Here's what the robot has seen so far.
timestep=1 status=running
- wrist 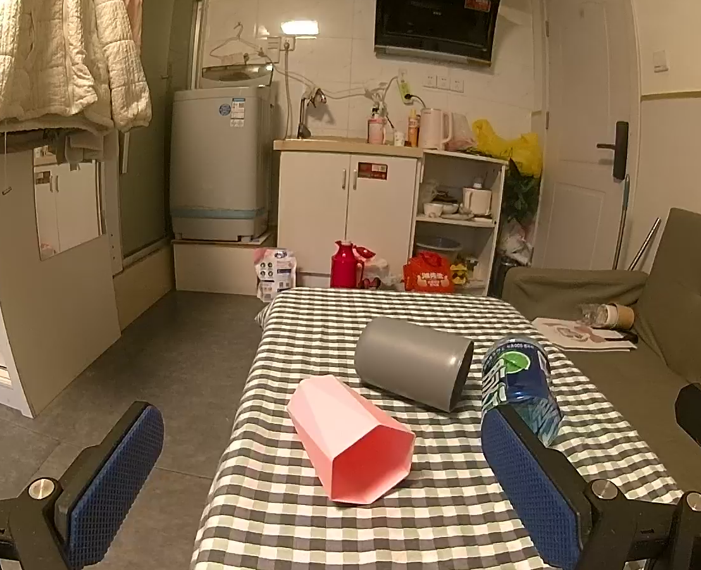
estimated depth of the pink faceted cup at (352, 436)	22.7 centimeters
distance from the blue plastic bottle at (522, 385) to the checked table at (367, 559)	17.9 centimeters
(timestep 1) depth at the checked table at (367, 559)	19.5 centimeters
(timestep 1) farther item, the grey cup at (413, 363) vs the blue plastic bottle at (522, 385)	the grey cup
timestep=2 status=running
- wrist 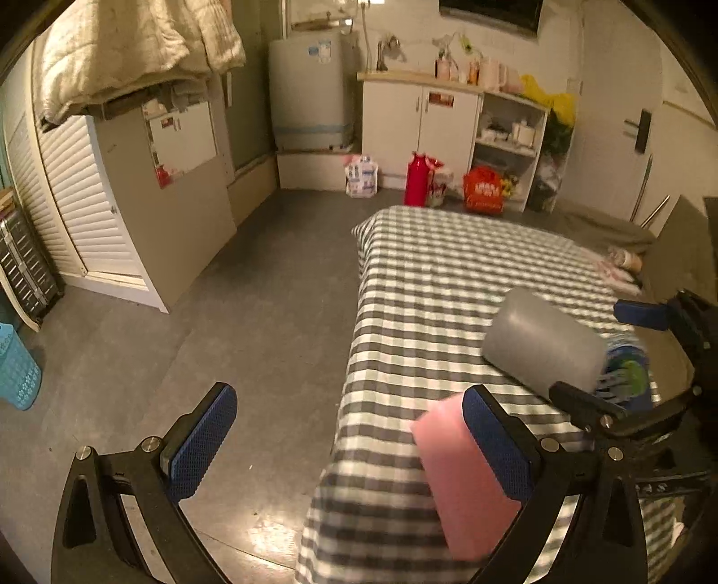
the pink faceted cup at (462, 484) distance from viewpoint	11.4 centimeters
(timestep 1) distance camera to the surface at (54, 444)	77.9 centimeters
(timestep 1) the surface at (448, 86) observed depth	214.6 centimeters
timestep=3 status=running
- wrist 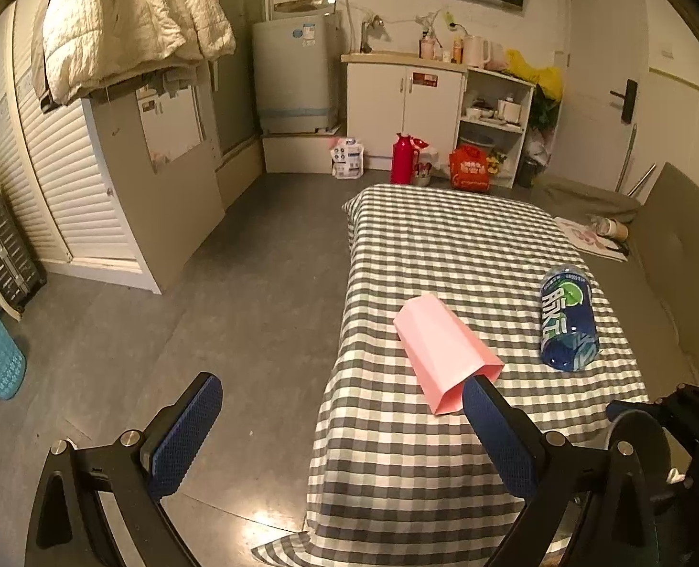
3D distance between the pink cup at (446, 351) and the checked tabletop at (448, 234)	26.1 centimeters
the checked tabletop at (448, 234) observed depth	42.8 centimeters
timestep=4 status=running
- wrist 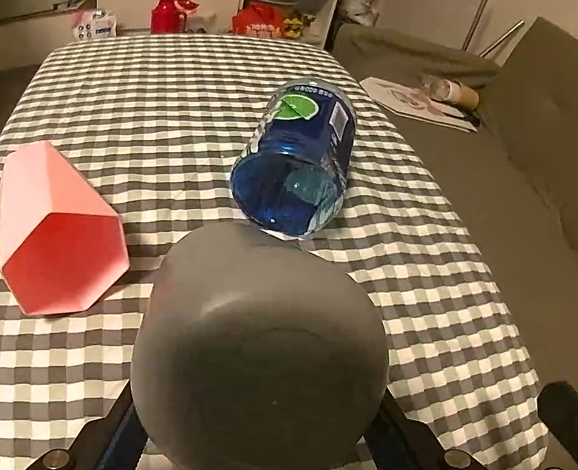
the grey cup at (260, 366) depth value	7.3 centimeters
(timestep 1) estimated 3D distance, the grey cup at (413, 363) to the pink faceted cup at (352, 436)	12.9 centimeters
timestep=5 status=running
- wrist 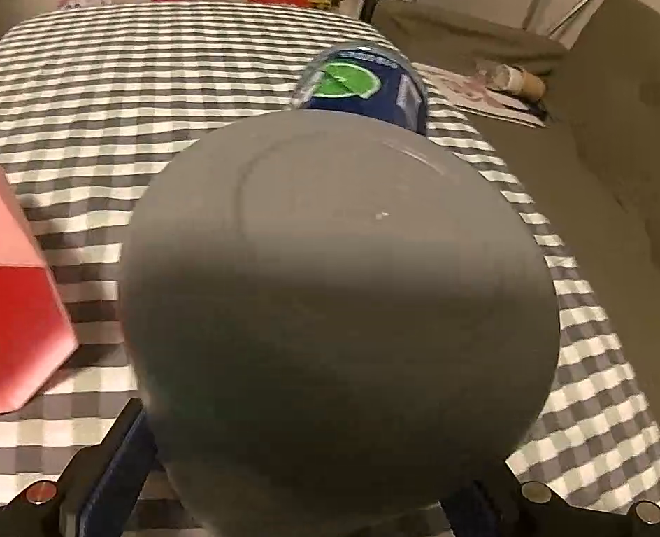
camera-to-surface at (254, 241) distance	6.1 centimeters
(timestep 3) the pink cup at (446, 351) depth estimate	21.3 centimeters
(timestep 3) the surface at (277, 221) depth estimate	141.0 centimeters
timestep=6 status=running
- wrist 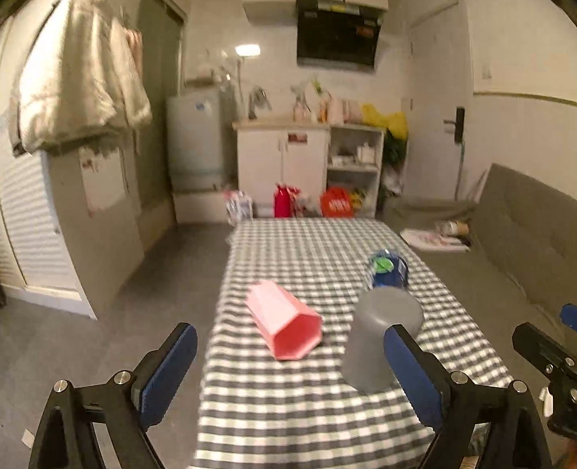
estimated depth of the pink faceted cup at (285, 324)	23.9 centimeters
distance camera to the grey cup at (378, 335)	18.8 centimeters
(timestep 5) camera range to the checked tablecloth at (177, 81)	26.4 centimeters
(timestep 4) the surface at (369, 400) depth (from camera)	8.1 centimeters
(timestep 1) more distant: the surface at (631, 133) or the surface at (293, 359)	the surface at (631, 133)
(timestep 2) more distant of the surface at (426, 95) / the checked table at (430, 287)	the surface at (426, 95)
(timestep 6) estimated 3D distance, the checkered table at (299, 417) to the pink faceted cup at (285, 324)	9.9 centimeters
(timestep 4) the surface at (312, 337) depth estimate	7.3 centimeters
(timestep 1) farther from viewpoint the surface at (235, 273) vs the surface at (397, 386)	the surface at (235, 273)
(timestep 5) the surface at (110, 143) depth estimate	20.6 centimeters
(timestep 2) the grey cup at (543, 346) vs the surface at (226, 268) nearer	the grey cup at (543, 346)
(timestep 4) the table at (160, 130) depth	29.7 centimeters
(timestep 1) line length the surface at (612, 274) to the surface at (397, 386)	116.6 centimeters
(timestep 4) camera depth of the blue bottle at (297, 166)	20.6 centimeters
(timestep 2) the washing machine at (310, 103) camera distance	131.9 centimeters
